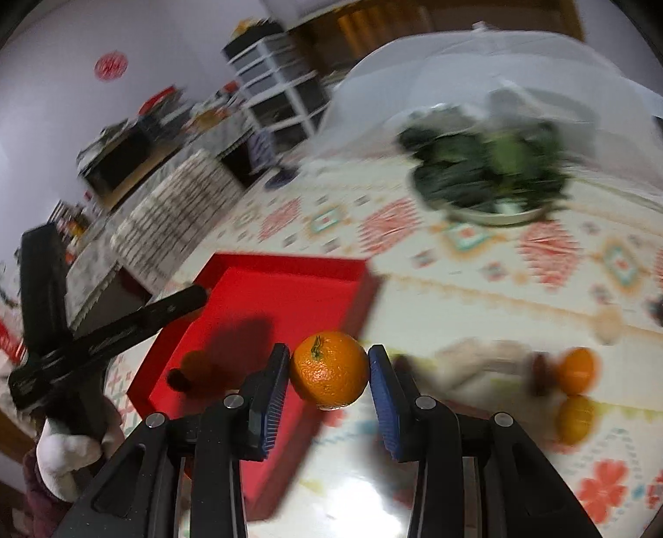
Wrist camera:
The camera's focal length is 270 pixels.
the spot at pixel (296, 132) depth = 138.1 centimeters.
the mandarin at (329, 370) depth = 10.1 centimeters.
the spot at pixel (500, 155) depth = 21.7 centimeters.
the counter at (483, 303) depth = 19.3 centimeters.
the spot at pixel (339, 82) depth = 127.5 centimeters.
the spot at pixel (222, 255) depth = 34.2 centimeters.
